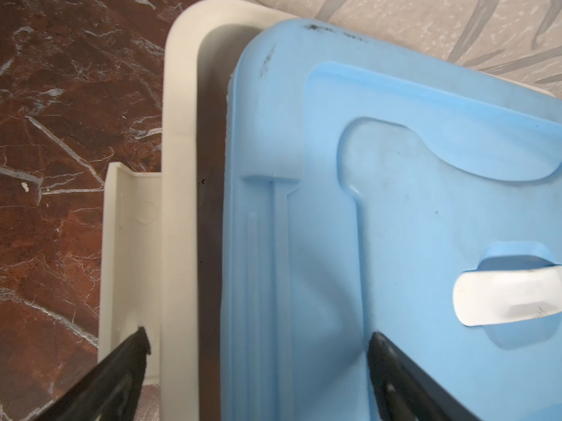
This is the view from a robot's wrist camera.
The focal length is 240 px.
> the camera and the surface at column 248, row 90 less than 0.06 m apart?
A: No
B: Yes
A
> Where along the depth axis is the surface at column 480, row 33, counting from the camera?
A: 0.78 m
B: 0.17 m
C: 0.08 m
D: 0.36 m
D
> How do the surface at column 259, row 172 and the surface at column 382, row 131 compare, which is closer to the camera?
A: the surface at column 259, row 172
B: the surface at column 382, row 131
A
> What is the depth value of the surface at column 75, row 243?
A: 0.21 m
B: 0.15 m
A
